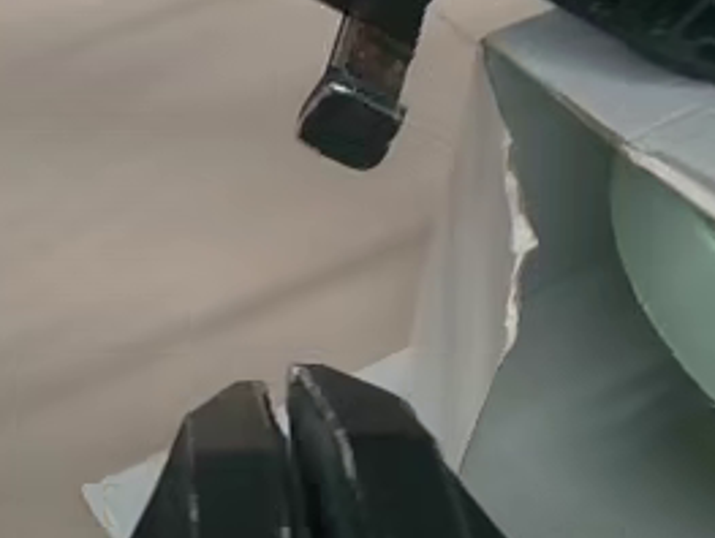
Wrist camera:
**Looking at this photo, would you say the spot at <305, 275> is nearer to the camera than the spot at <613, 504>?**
no

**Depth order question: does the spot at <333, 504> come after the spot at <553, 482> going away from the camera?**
no

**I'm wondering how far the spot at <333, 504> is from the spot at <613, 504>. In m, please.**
approx. 0.154 metres

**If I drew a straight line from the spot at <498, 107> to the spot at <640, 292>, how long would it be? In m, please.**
approx. 0.039 metres

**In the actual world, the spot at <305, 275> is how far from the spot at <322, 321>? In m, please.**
approx. 0.015 metres

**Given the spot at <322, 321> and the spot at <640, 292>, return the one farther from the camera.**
the spot at <322, 321>

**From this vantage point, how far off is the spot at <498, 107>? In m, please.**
approx. 0.192 metres

